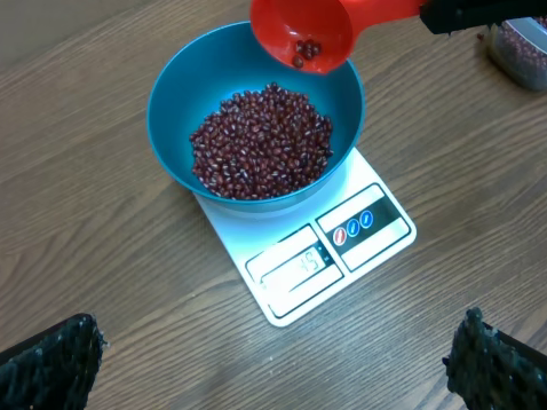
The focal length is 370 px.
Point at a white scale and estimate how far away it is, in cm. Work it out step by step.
Location: (304, 249)
Opposite edges: (235, 264), (379, 178)
Span in pixels = sqrt((379 - 235)**2 + (264 - 178)**2) = 168 px
Actual span ~ 15.1 cm
Depth = focal length * actual span / span in pixels = 370 * 15.1 / 168 = 33.3 cm
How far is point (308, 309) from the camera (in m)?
0.31
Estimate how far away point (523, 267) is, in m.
0.33
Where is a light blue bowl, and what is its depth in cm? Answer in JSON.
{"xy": [223, 65], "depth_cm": 33.9}
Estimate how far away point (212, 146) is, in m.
0.33
